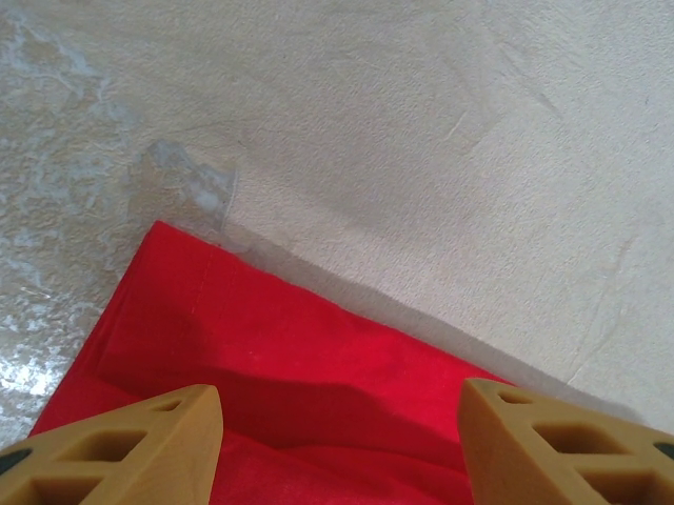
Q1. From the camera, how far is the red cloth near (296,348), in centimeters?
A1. 11.1 centimeters

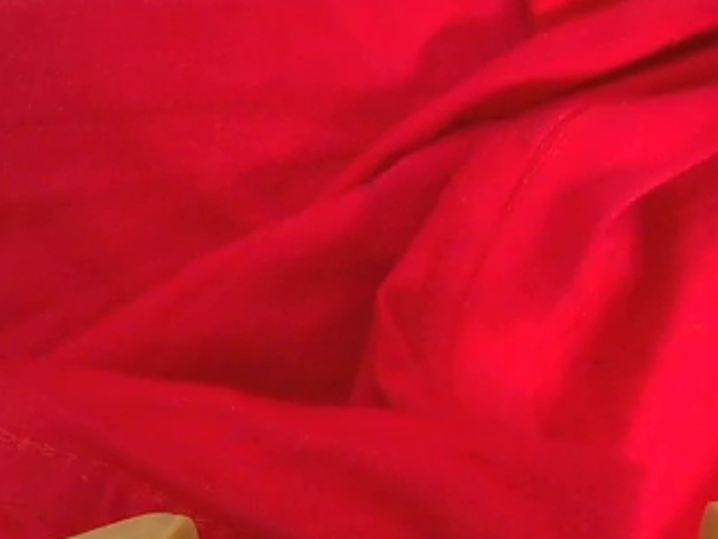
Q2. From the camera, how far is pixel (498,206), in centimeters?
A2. 14.4 centimeters

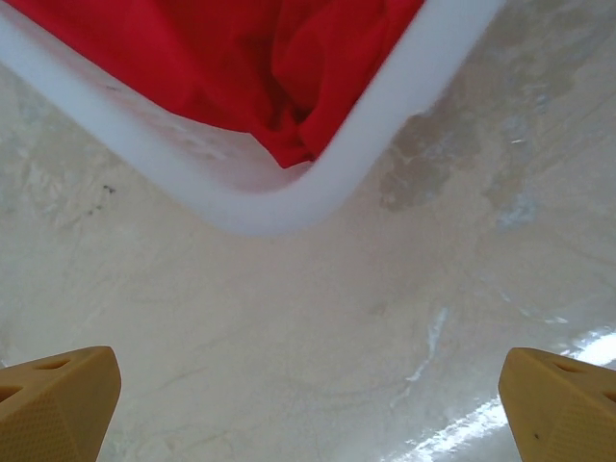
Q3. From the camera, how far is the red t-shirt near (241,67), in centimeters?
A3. 15.1 centimeters

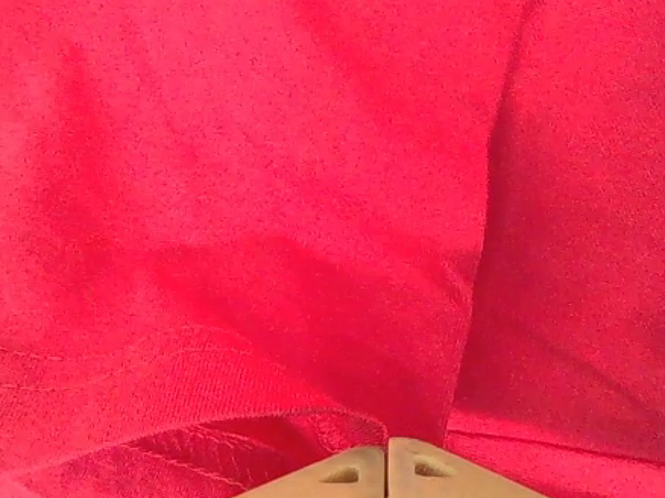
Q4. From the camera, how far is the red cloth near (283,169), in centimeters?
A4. 12.2 centimeters

